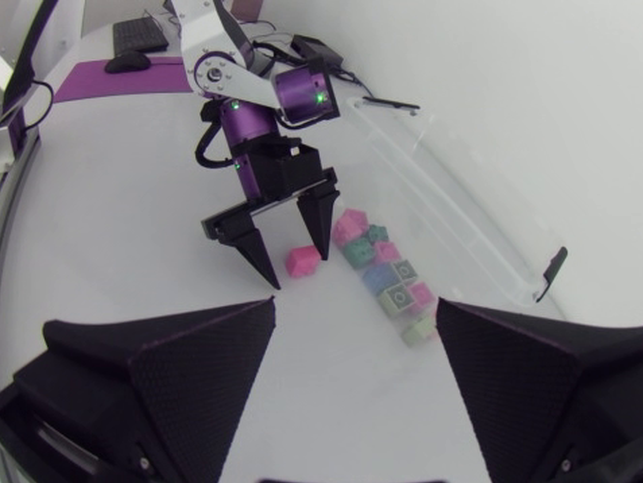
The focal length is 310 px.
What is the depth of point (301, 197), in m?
0.334
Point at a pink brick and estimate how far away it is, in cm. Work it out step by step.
Pixel: (305, 258)
Edges: (285, 265), (320, 258)
Apparent span = √((320 − 285)² + (265 − 258)²) = 36 px
Physical span ≈ 4.0 cm
Distance = focal length × physical span / apparent span = 310 × 4.0 / 36 = 34.4 cm
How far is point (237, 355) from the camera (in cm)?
7.8
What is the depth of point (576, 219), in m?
0.513
